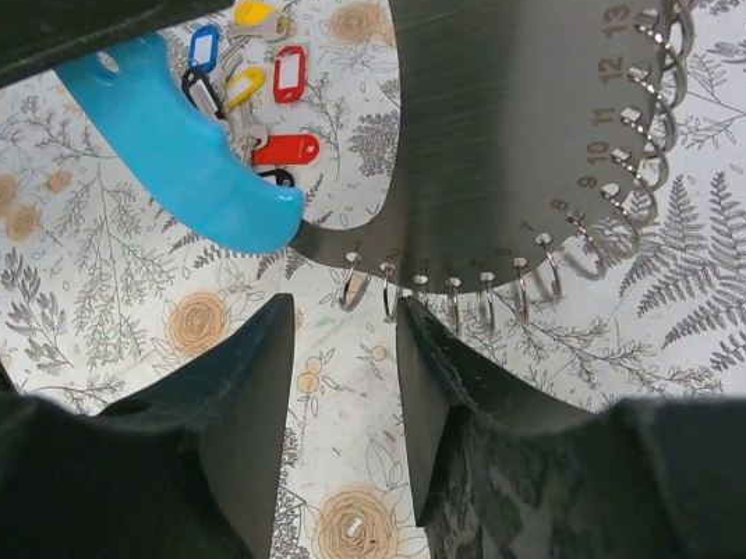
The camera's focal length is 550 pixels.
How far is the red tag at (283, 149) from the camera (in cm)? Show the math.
Actual size ≈ 4.3 cm
Opposite edges: (255, 149), (318, 149)
Apparent size = 318 − 255 = 63 px
Distance from the camera = focal length × actual size / apparent size = 550 × 4.3 / 63 = 37.5 cm
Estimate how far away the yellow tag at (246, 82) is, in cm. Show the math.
Actual size ≈ 3.1 cm
Opposite edges: (228, 98), (261, 70)
Apparent size = √((261 − 228)² + (98 − 70)²) = 43 px
Distance from the camera = focal length × actual size / apparent size = 550 × 3.1 / 43 = 39.7 cm
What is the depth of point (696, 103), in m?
0.304
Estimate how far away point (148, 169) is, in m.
0.128
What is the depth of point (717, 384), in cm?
24.8
